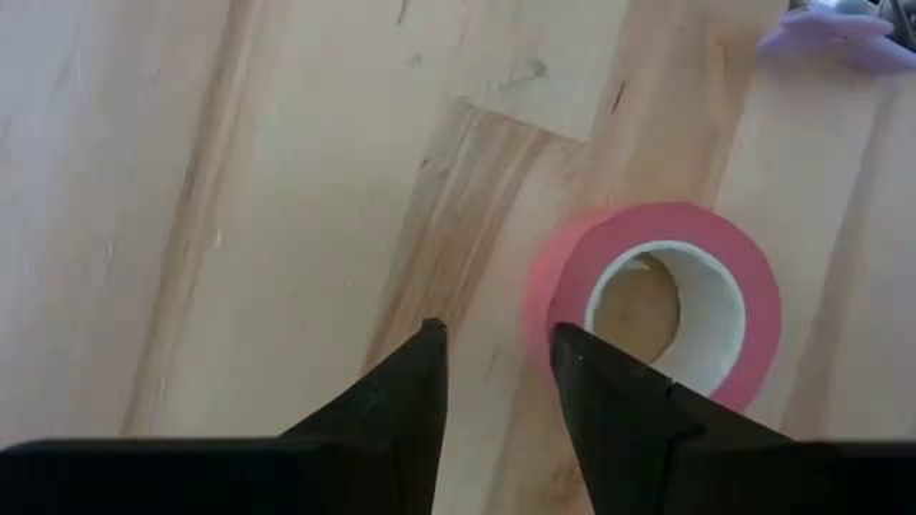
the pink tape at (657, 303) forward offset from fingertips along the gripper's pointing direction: 3.8 cm
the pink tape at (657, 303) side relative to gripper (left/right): right
